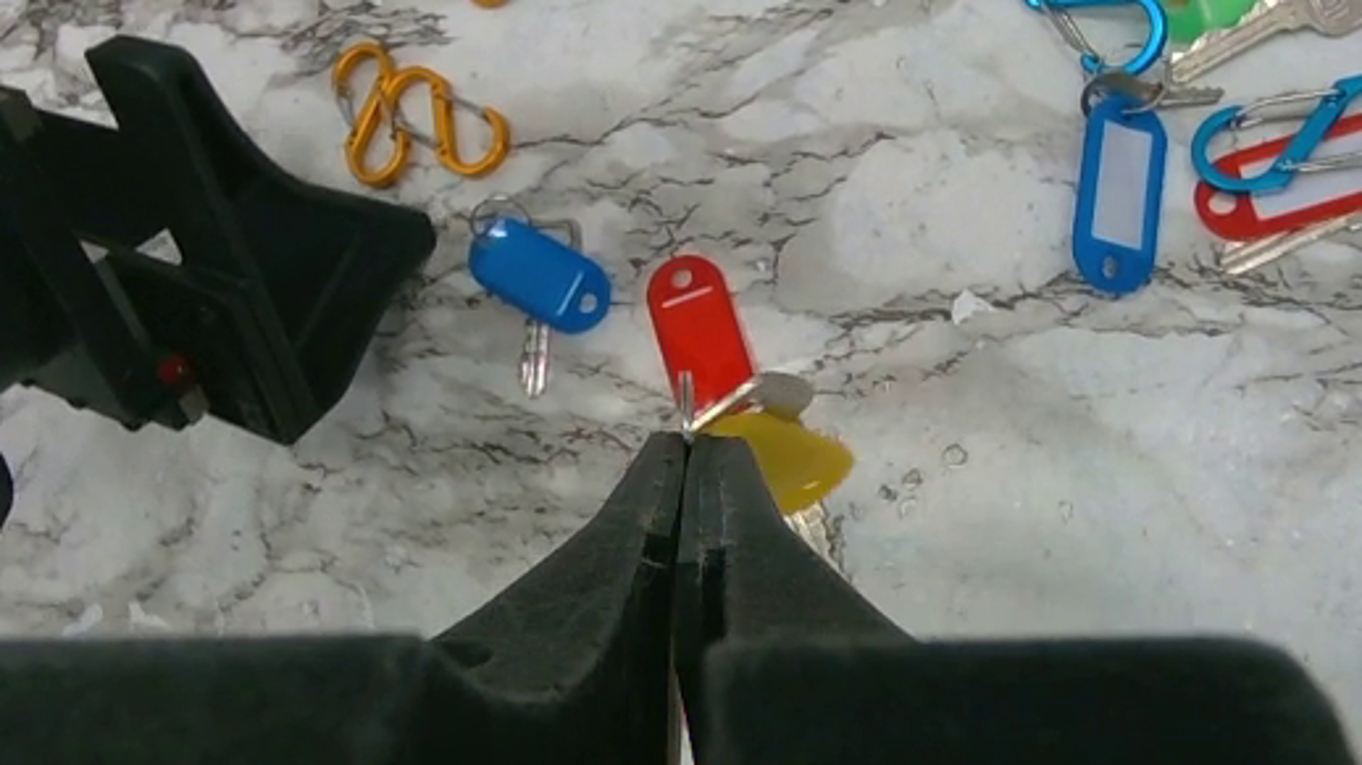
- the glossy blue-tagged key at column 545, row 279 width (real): 0.023 meters
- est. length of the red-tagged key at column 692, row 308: 0.042 meters
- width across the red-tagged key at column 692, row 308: 0.023 meters
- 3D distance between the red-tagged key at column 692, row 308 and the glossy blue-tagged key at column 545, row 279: 0.046 meters
